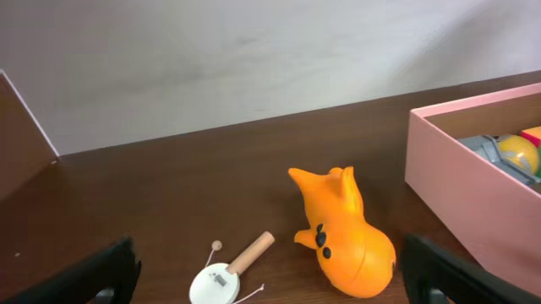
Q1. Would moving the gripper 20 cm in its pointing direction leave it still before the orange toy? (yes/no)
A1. No

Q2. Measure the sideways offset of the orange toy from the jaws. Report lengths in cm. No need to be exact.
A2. Right: 7 cm

